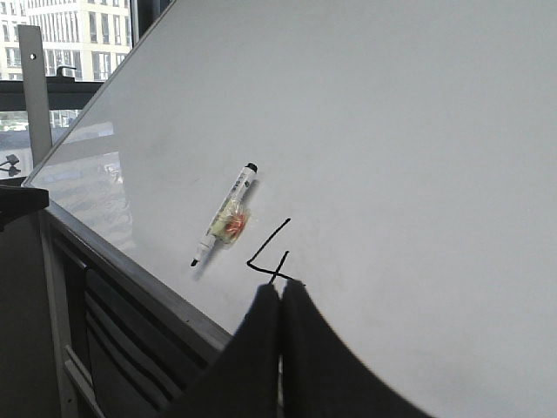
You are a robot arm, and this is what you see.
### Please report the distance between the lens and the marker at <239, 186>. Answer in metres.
about 0.476 metres

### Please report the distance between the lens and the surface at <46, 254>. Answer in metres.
about 0.931 metres

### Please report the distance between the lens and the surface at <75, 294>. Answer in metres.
about 0.890 metres

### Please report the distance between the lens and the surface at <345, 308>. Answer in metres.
about 0.362 metres

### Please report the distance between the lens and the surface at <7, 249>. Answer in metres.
about 0.902 metres

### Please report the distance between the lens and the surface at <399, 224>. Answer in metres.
about 0.374 metres

